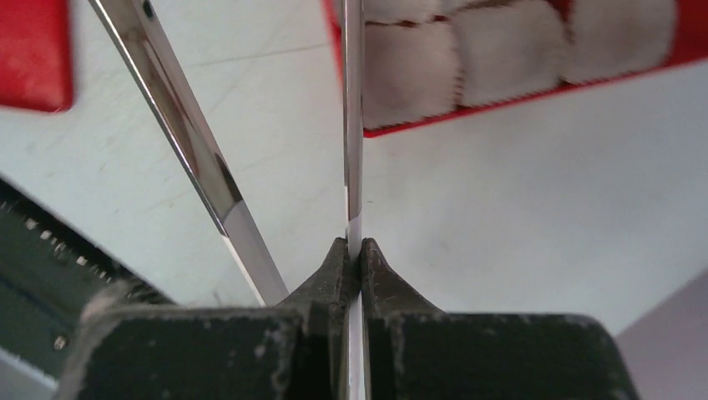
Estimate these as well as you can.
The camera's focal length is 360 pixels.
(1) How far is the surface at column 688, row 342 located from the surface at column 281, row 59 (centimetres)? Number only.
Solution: 46.9
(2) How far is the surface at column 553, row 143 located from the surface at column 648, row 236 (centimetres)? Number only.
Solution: 14.0
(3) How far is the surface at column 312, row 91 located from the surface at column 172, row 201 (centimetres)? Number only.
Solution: 14.5
